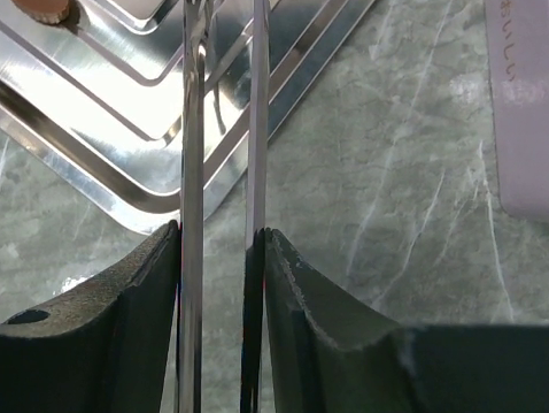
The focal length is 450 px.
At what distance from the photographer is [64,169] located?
22.8 cm

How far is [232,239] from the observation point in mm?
243

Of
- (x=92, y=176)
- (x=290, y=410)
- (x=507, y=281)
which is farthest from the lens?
(x=507, y=281)

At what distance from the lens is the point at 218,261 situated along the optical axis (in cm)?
24.4

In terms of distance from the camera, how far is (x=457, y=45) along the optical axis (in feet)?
0.80

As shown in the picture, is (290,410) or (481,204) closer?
(290,410)

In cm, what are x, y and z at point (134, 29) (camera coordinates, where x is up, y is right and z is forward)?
(9.6, -7.6, 23.4)

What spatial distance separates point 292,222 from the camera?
244 millimetres

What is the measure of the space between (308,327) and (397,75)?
0.20 m

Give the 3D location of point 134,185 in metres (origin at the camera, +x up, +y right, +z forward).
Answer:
(0.011, -0.076, 0.238)

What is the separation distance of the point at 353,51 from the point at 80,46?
14.8 cm

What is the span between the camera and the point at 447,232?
0.816ft

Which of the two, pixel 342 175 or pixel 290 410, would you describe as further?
pixel 342 175

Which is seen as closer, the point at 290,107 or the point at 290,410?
the point at 290,410

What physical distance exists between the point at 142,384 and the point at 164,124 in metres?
0.17

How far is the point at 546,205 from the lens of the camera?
8.36 inches

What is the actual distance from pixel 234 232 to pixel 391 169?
9.0 cm

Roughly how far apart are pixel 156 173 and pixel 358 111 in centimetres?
11.4

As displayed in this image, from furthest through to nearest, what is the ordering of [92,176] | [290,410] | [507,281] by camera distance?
[507,281] > [92,176] > [290,410]

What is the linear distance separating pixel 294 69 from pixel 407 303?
0.452 ft

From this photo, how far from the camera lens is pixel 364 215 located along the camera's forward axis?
246mm

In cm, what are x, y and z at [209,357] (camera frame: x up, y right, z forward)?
(-8.2, -3.6, 24.6)

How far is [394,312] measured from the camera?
250mm
